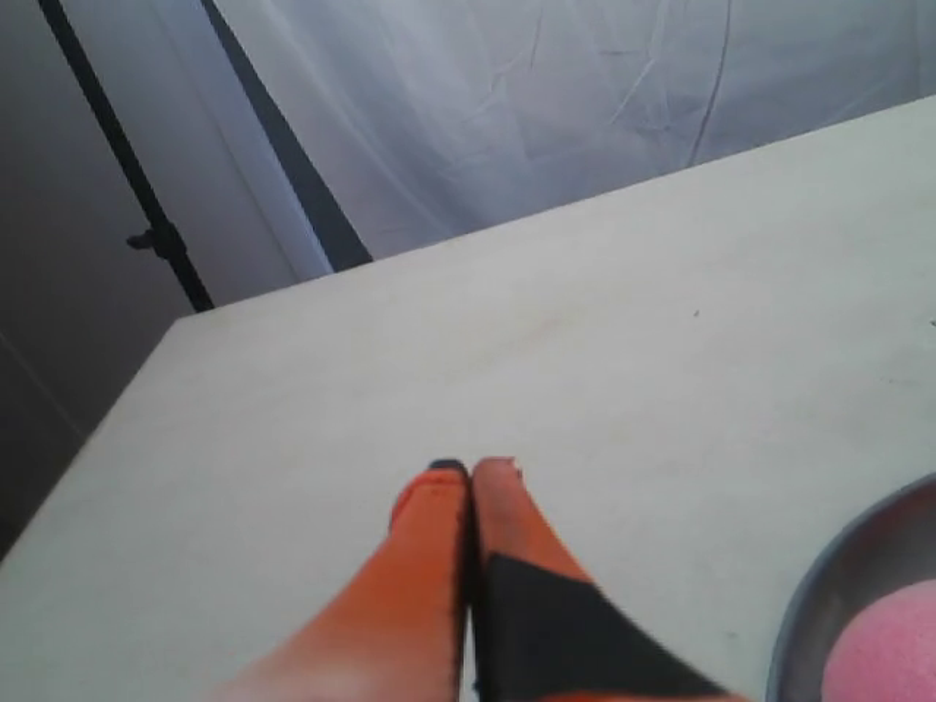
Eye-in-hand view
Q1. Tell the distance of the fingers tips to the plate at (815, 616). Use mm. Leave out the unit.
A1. 202

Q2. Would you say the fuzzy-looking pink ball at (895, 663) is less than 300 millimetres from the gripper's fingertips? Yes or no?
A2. Yes.

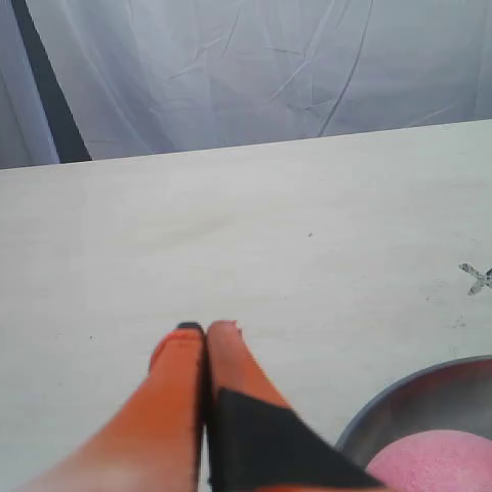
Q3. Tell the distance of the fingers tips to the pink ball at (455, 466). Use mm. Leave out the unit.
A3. 177

